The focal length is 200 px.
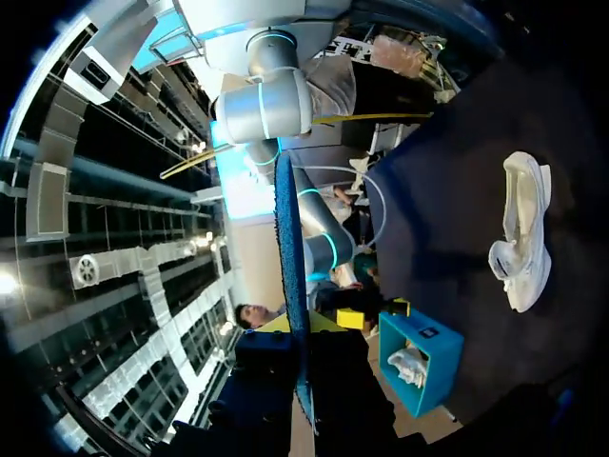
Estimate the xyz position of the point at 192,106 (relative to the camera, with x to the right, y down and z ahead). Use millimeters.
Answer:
(-3630, -4181, 4927)

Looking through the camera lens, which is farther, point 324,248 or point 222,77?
point 222,77

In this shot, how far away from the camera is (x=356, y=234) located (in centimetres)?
174.4

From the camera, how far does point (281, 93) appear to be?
0.978 ft

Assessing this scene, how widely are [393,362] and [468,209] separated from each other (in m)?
0.641

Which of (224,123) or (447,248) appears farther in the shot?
(447,248)

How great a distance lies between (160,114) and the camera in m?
3.767

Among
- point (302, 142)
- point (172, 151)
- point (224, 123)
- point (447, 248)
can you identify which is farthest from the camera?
point (172, 151)

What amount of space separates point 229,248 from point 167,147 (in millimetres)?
4119

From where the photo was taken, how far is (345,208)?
186.4cm

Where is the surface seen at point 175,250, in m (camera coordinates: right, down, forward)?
(-3.295, 0.460, 4.458)

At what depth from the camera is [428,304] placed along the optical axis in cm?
58.5

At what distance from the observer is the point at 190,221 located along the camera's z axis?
6.040 m

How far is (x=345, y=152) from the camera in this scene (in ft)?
6.939

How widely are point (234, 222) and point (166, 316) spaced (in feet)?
10.510

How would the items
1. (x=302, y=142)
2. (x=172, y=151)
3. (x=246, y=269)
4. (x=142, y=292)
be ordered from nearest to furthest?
(x=302, y=142), (x=246, y=269), (x=142, y=292), (x=172, y=151)

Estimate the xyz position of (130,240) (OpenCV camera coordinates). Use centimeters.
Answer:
(-397.4, 16.9, 339.0)

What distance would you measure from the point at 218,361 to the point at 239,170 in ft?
21.448

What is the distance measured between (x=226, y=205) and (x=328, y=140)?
129.8 centimetres

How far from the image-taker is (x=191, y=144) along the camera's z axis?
572.5 centimetres

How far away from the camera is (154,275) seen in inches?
136.45

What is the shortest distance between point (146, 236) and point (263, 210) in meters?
4.068

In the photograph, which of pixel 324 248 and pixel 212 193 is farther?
pixel 212 193
